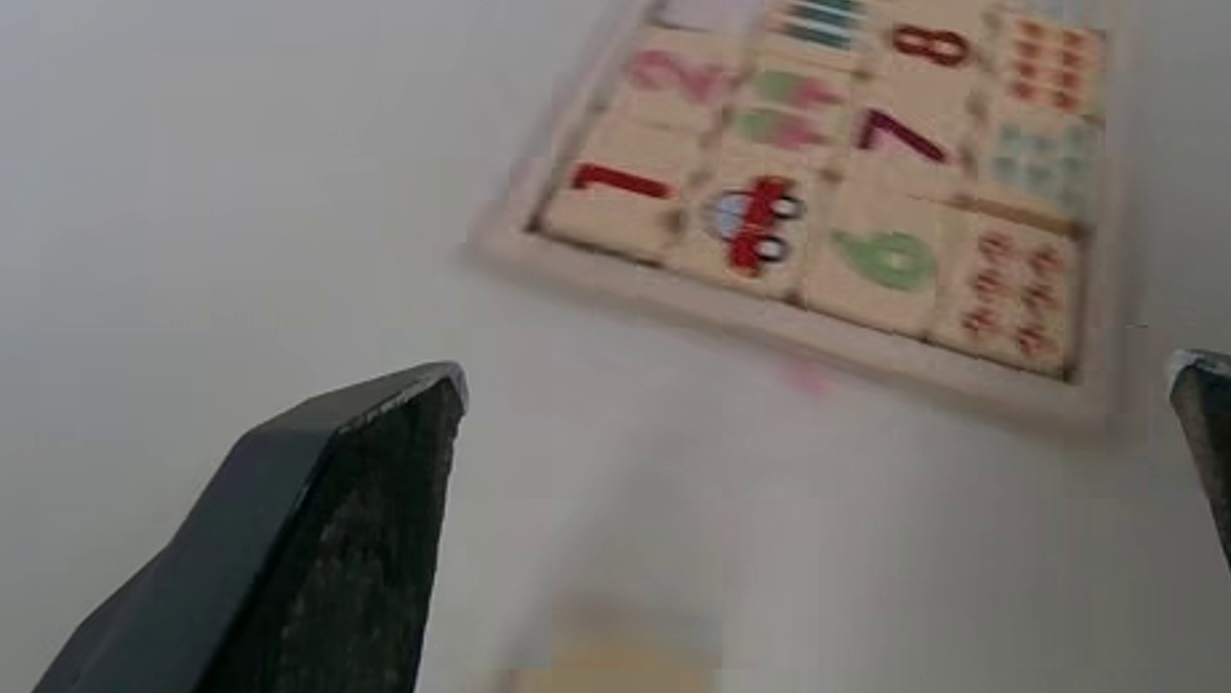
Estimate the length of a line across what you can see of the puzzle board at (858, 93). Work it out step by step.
Real span ≈ 12.6 cm
Endpoints: (613, 22), (1120, 170)
Apparent span = √((1120 - 613)² + (170 - 22)²) = 528 px
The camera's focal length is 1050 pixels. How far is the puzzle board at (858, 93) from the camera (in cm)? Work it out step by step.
Distance = focal length × real span / apparent span = 1050 × 12.6 / 528 = 25.1 cm
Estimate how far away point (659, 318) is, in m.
0.20
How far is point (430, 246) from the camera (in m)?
0.21
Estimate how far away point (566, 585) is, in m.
0.17
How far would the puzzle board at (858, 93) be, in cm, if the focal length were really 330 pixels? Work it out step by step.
Distance = focal length × real span / apparent span = 330 × 12.6 / 528 = 7.9 cm
